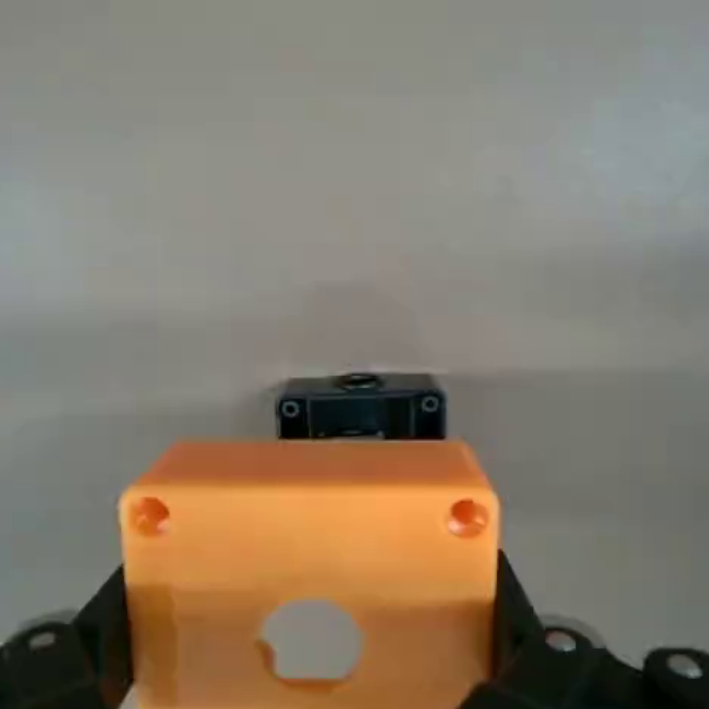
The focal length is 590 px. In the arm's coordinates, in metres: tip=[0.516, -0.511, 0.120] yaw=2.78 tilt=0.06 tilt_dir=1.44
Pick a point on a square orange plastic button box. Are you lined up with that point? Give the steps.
Square orange plastic button box: at (309, 573)
Where the gripper would land: (336, 431)
Gap right in the picture ≈ 0.000 m
Gap up in the picture ≈ 0.018 m (measured parallel to the ground, though from here the point appears below the landing spot)
Picture right, in the arm's axes = (cos(yaw), sin(yaw)) = (cos(2.78), sin(2.78)) = (-0.935, 0.354)
Picture up, in the arm's axes = (-sin(yaw), cos(yaw)) = (-0.354, -0.935)
Move = gap right × picture right + gap up × picture up = 0.000 × (-0.935, 0.354) + 0.018 × (-0.354, -0.935) = (-0.006, -0.017) m
New position = tip + move = (0.516, -0.511) + (-0.006, -0.017) = (0.510, -0.528) m
Distance to move = √((-0.006)² + (-0.017)²) = 0.018 m
Lined up (within 0.02 m)? 0.018 < 0.02, so yes
